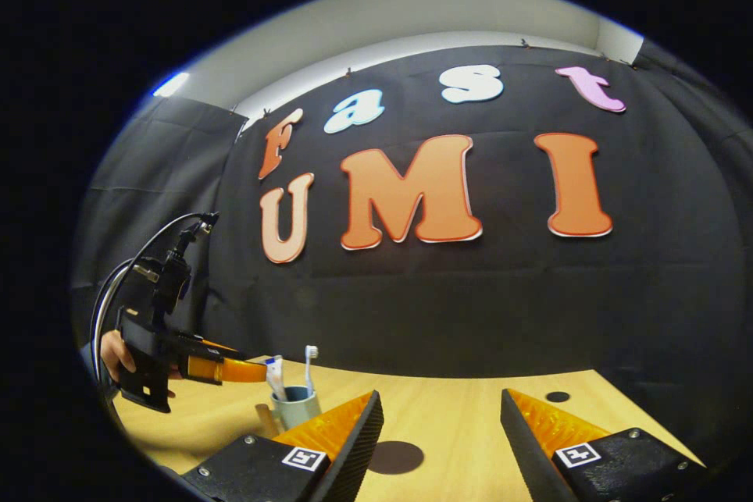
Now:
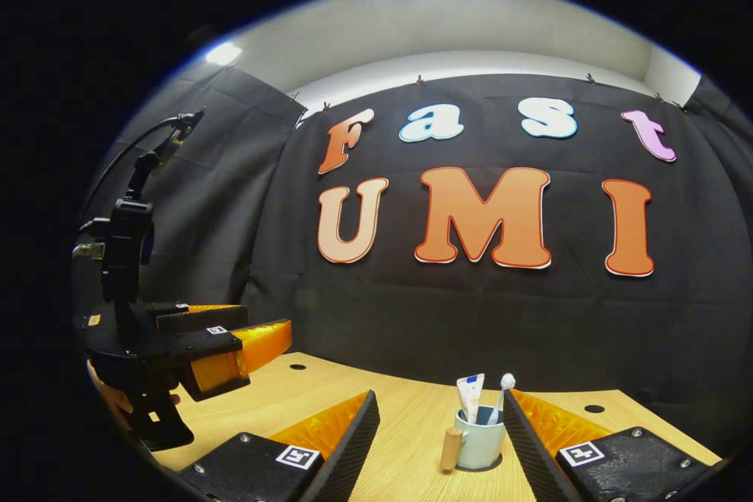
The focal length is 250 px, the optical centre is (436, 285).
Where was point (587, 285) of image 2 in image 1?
[531, 252]
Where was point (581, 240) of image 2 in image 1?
[516, 203]
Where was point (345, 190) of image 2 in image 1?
[280, 191]
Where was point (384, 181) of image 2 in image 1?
[310, 175]
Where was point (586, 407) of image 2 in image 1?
[550, 394]
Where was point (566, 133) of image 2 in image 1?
[491, 94]
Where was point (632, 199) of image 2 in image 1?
[573, 151]
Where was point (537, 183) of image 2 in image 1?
[458, 149]
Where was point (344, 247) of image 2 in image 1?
[283, 246]
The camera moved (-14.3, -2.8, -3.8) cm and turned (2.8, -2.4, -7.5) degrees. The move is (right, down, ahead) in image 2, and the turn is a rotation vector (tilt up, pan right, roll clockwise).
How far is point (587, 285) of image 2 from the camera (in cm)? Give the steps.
In image 1: (531, 252)
Lens distortion: too large to triangulate
Depth by eye ≈ 54.9 cm
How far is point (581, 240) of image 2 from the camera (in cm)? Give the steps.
In image 1: (516, 203)
Lens distortion: too large to triangulate
Depth by eye ≈ 54.8 cm
